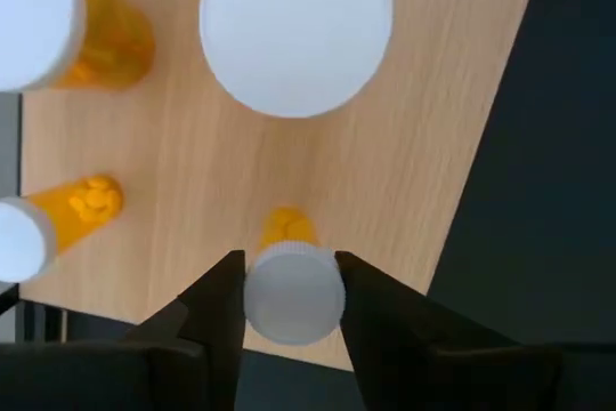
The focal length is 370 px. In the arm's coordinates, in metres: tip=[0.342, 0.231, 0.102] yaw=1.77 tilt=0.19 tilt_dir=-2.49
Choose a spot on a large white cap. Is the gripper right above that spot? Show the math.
Large white cap: at (9, 235)
Where the gripper would land: (289, 273)
Offset right in the image ~ -0.090 m
Offset up in the image ~ 0.009 m
Image right, in the arm's axes = (cos(yaw), sin(yaw)) = (cos(1.77), sin(1.77)) = (-0.198, 0.980)
Image up, in the arm's axes = (-sin(yaw), cos(yaw)) = (-0.980, -0.198)
Move = offset right * image right + offset up * image up = -0.090 * (-0.198, 0.980) + 0.009 * (-0.980, -0.198) = (0.009, -0.090) m
New position = tip + move = (0.342, 0.231) + (0.009, -0.090) = (0.351, 0.141) m
Distance to move = sqrt(0.009**2 + (-0.090)**2) = 0.090 m
Lined up (within 0.02 m)? 0.090 >= 0.02, so no
